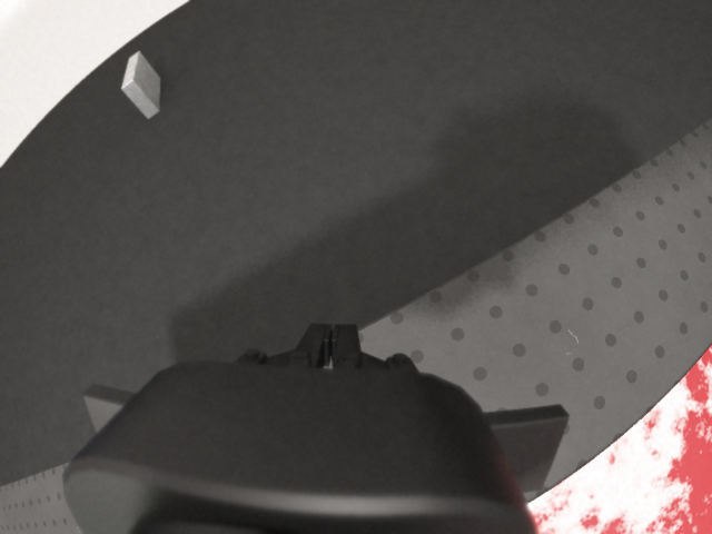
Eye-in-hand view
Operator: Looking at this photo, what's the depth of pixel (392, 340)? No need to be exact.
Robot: 18 centimetres
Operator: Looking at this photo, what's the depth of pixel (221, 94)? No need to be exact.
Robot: 155 centimetres
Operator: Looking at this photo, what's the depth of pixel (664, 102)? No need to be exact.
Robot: 93 centimetres
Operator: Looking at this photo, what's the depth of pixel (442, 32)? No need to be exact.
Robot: 135 centimetres
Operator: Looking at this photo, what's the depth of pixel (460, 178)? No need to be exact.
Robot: 100 centimetres
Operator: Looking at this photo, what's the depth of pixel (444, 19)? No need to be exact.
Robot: 140 centimetres
